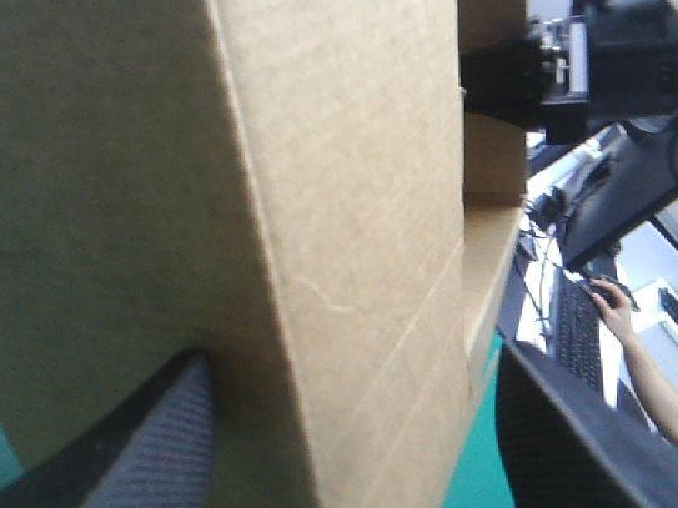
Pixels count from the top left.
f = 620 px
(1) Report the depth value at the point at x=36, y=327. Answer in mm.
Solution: 140 millimeters.
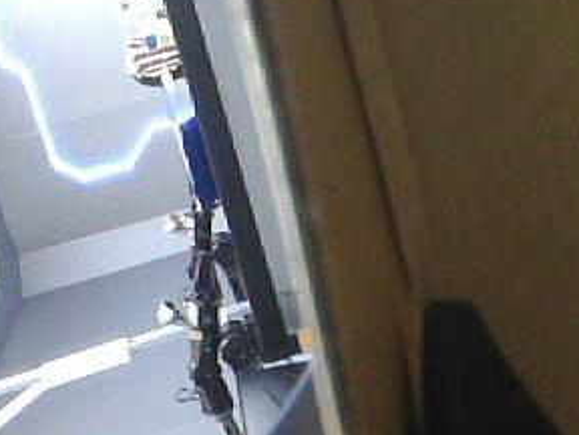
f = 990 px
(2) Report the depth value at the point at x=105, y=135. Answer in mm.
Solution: 3437 millimeters.
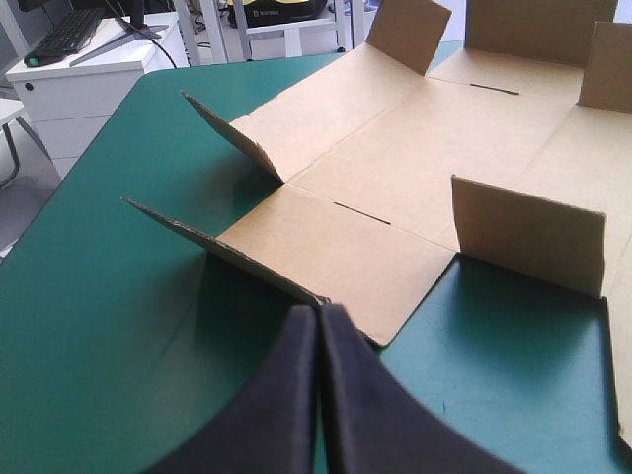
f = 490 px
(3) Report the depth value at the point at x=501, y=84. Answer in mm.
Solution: 534 millimeters.
